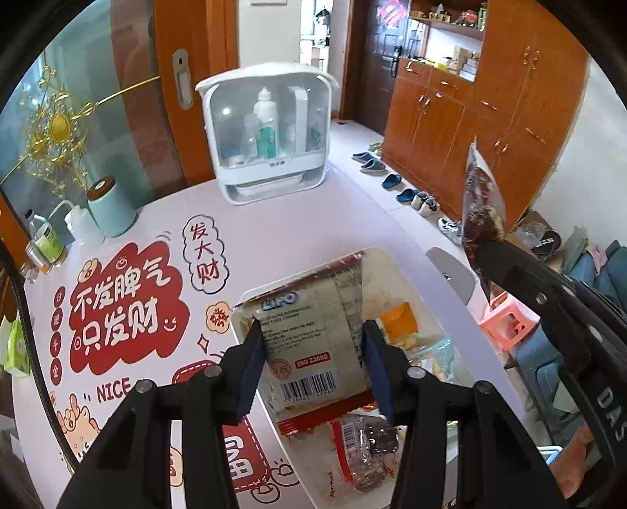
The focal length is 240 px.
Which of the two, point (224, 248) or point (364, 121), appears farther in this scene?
point (364, 121)

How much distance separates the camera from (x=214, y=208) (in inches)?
19.93

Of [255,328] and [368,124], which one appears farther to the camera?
[368,124]

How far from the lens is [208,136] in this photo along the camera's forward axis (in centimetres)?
36.8

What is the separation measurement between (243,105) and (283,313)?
16.77 inches

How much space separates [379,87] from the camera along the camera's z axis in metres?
2.085

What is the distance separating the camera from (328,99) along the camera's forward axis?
38.3cm

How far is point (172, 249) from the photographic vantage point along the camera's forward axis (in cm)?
43.1

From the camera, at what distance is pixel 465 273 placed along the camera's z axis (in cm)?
80.7

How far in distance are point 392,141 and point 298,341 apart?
212.1 centimetres

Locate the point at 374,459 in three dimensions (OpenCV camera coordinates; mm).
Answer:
(74, 230, 209)

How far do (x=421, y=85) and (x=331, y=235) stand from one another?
165.8 centimetres

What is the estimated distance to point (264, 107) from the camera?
0.387 metres

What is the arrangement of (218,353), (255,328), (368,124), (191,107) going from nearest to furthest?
1. (255,328)
2. (218,353)
3. (191,107)
4. (368,124)

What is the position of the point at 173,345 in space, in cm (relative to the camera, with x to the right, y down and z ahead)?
(-21.8, 12.6, 31.8)

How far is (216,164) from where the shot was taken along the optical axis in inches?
16.18

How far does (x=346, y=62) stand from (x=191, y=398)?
10.368 ft

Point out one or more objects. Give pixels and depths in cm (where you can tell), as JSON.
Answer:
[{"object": "clear plastic bin", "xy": [238, 317]}, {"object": "pink stool", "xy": [505, 320], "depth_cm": 103.0}, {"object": "grey stool", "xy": [450, 274]}, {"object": "grey Lipo packet", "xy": [313, 345], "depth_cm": 10.7}, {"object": "mint canister", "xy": [107, 207]}]
